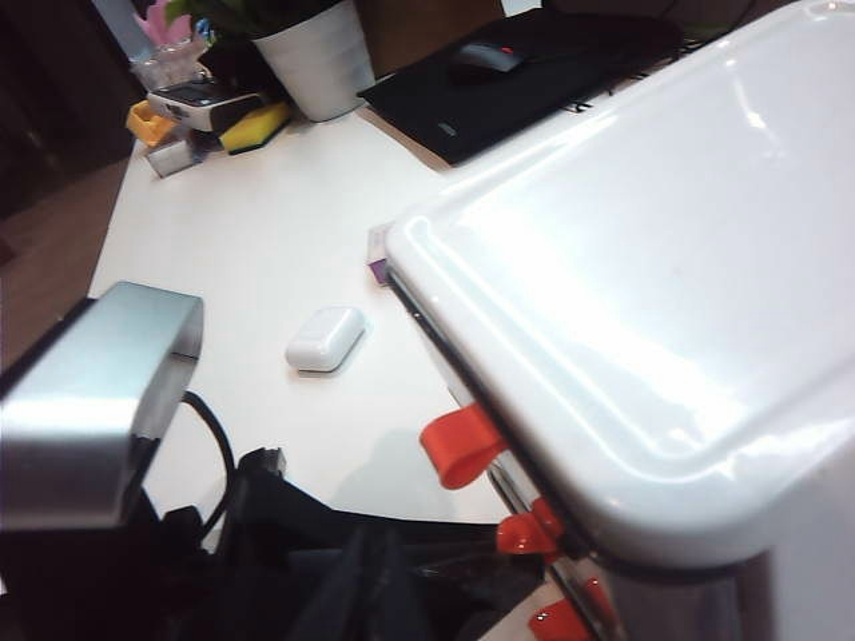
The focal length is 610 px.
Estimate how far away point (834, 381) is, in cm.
9.1
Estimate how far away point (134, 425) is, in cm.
12.0
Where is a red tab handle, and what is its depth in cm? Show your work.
Location: (461, 441)
Endpoints: (441, 417), (480, 473)
Apparent span = sqrt((480 - 441)**2 + (473 - 417)**2) = 68 px
Physical span ~ 1.6 cm
Depth = focal length * physical span / apparent span = 610 * 1.6 / 68 = 14.4 cm
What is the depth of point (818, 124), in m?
0.143
